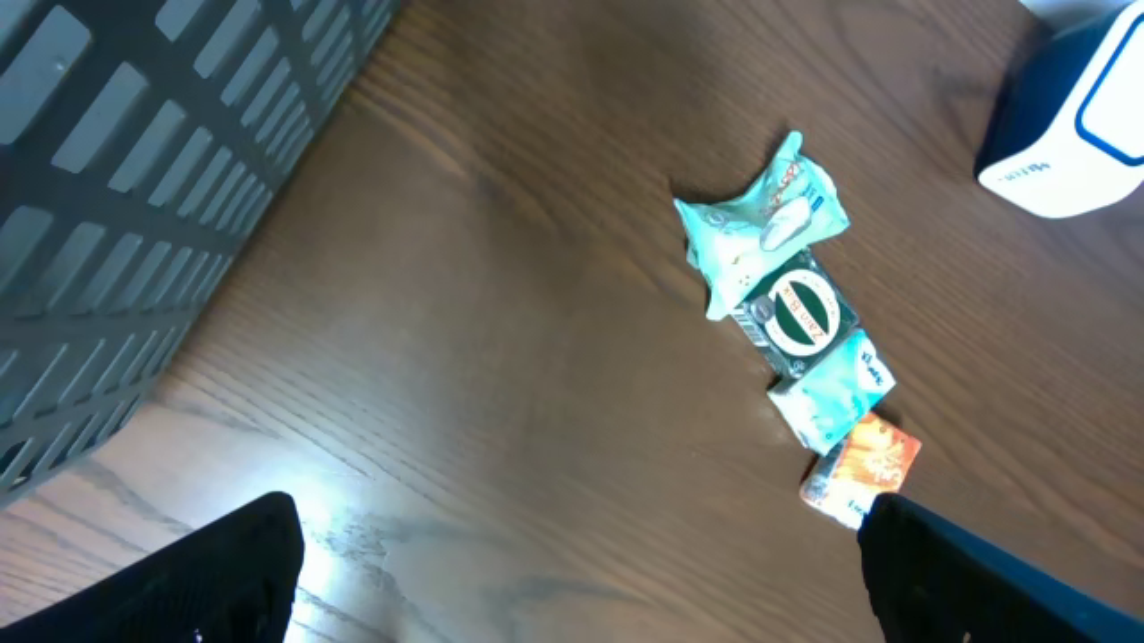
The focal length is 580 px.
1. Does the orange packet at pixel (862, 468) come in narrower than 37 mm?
no
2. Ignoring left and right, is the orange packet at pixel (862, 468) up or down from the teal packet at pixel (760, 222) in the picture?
down
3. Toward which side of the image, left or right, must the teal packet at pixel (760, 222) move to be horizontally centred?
left
